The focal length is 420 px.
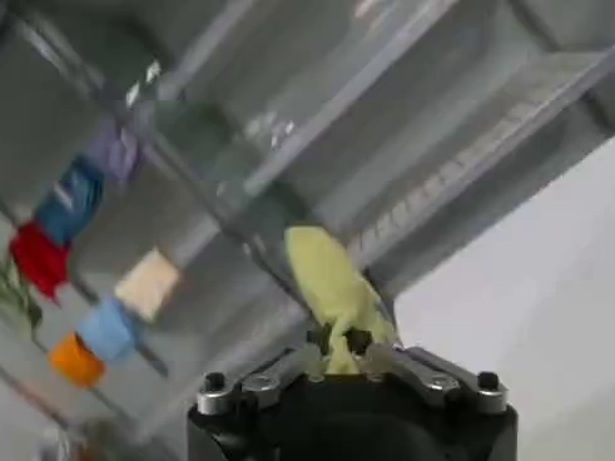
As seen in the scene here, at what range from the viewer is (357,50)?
1350mm

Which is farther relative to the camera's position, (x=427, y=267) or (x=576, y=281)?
(x=427, y=267)

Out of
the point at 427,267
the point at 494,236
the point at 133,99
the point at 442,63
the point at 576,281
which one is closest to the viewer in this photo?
the point at 576,281

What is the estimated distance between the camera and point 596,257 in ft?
1.483

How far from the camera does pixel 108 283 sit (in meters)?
1.695

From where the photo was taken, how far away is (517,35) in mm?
1259

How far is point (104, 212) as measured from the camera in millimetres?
1582

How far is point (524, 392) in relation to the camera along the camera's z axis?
1.297ft

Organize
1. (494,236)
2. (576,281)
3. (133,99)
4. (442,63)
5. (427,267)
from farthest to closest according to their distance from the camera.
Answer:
1. (427,267)
2. (442,63)
3. (133,99)
4. (494,236)
5. (576,281)

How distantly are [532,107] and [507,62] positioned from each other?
33.7cm

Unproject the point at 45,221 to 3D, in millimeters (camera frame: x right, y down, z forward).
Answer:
(-777, -28, 1230)

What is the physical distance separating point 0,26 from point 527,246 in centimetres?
123.5

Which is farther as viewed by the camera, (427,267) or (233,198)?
(427,267)

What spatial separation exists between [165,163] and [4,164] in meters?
0.835

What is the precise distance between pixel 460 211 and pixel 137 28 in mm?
1256

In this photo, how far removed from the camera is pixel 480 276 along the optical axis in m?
0.582

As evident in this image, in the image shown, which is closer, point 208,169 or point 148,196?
point 208,169

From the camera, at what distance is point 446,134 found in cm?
136.9

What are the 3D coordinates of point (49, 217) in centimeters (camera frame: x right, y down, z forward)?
(-76.3, -3.9, 122.5)

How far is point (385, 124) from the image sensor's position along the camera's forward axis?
138.6 cm

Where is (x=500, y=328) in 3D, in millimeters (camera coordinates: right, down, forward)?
(227, 116, 481)

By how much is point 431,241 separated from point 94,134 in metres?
1.242

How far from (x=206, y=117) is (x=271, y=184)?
1.028ft
